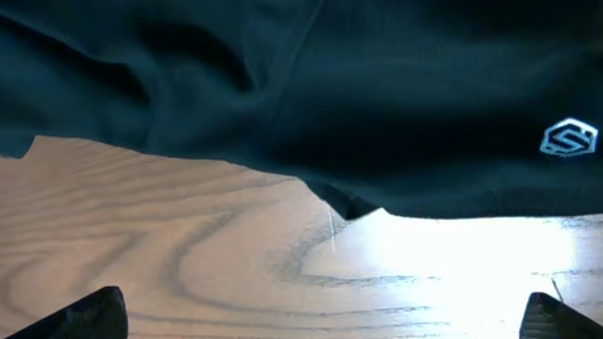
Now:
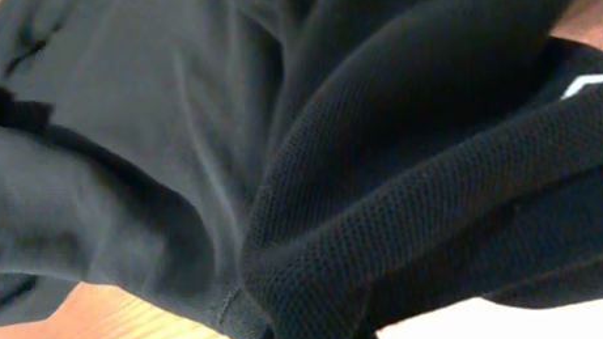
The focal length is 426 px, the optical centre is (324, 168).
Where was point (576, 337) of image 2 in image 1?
[432, 292]
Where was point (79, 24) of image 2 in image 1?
out of view
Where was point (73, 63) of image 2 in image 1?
out of view
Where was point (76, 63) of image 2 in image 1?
out of view
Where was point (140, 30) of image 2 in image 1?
out of view
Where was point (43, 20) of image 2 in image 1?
out of view
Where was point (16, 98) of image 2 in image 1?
out of view
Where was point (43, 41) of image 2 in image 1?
out of view
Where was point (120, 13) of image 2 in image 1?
out of view
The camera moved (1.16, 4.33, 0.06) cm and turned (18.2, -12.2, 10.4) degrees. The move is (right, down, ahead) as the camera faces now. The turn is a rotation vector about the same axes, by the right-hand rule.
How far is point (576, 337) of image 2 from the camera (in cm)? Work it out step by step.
In image 1: (432, 292)
Lens distortion: small
Without the rotation = (432, 292) rotated by (-18.2, 12.2, -10.4) degrees = (605, 443)
Parallax in y = 443 - 337 = 106 px
Pixels from centre = 443 - 168 = 275 px
Depth = (focal length · move down - pixels from centre · move ahead) / parallax = (426 · 4.33 - 275 · 0.06) / 106 = (1844.58 - 16.5) / 106 = 1828.08 / 106 = 17.2 cm
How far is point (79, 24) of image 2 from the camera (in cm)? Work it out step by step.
In image 1: out of view, so can't triangulate
Depth ≈ 27.2 cm
